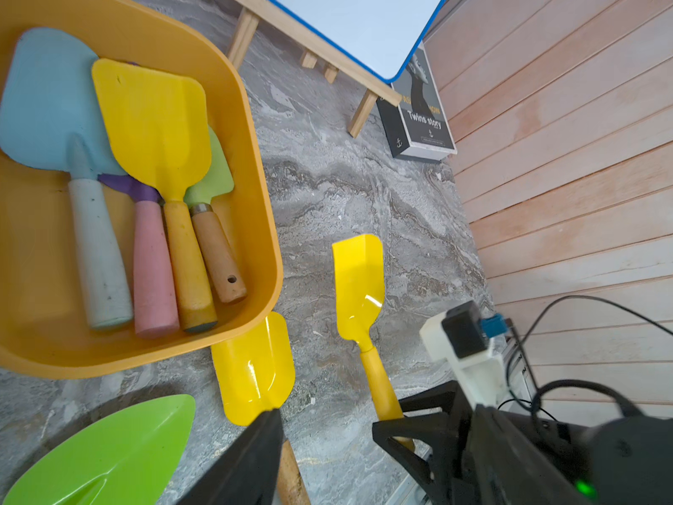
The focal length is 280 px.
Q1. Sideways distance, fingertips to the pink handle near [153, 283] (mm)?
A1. left by 161 mm

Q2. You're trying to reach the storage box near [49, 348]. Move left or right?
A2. left

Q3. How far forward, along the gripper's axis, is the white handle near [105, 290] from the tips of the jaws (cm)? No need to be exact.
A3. 10 cm

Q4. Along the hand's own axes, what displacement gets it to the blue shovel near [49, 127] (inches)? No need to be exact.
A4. left by 9 in, up by 3 in and forward by 6 in

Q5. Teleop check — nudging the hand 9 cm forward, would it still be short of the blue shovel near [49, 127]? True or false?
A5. true

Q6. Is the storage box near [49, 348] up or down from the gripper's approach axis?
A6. down

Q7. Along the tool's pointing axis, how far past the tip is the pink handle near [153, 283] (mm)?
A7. 113 mm

